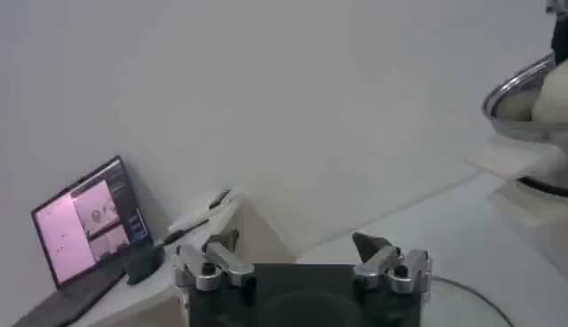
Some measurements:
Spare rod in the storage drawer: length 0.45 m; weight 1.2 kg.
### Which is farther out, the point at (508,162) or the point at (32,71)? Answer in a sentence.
The point at (32,71) is further away.

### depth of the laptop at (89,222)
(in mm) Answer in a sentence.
The laptop at (89,222) sits about 825 millimeters away.

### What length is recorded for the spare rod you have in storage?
The spare rod's recorded length is 0.45 m.

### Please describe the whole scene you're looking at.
Your gripper is at the bottom of a tilted view of white surfaces against a plain pale wall. An open laptop with its screen on is at the left, with a dark rounded object beside it. At the upper right, a shiny metal bowl or pan holding something pale is partly in view.

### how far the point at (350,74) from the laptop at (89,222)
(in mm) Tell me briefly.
About 805 millimeters.

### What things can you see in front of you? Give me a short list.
Laptop, dark mouse-like object, metal bowl or pan, cable, gripper, white surfaces

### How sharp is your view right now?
Somewhat soft and blurry

